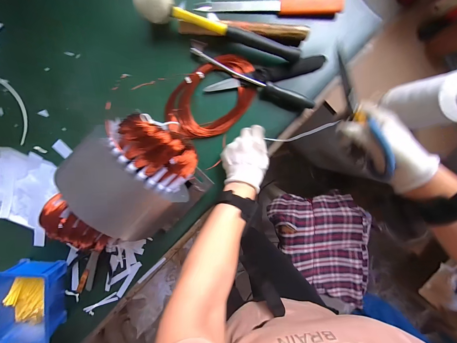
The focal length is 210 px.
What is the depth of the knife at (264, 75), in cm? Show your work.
Edge pixels: (203, 89), (325, 61)
True span across the line of sight ~ 23.3 cm
Span in the image = sqrt((325 - 203)**2 + (89 - 61)**2) = 125 px
Depth = focal length * true span / span in the image = 210 * 23.3 / 125 = 39.1 cm
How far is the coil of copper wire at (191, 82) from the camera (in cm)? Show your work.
Edge pixels: (248, 61), (180, 132)
True span across the line of sight ~ 18.6 cm
Span in the image = sqrt((248 - 180)**2 + (132 - 61)**2) = 98 px
Depth = focal length * true span / span in the image = 210 * 18.6 / 98 = 39.9 cm
